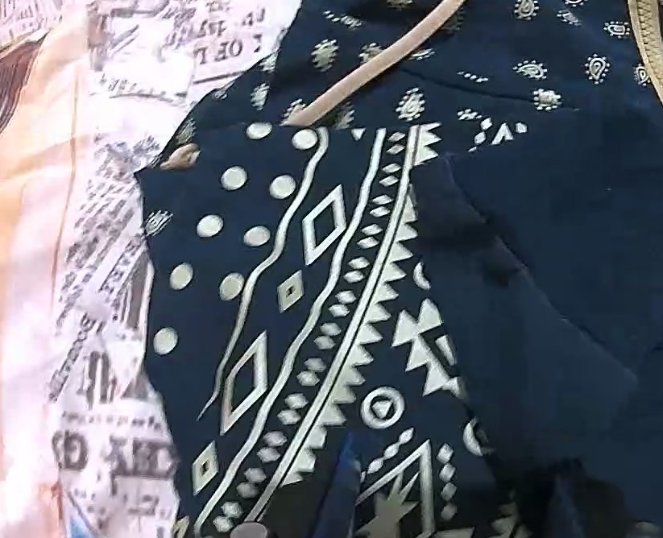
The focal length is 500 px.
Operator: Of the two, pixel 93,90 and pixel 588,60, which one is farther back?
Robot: pixel 93,90
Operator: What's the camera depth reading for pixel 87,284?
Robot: roughly 17.9 centimetres
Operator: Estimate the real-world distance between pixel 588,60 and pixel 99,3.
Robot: roughly 23.9 centimetres
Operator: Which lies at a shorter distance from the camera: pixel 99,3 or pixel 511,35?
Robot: pixel 511,35
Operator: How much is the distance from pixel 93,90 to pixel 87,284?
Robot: roughly 10.1 centimetres
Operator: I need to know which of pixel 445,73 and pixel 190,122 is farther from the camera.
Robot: pixel 190,122
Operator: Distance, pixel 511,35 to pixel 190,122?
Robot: roughly 13.7 centimetres
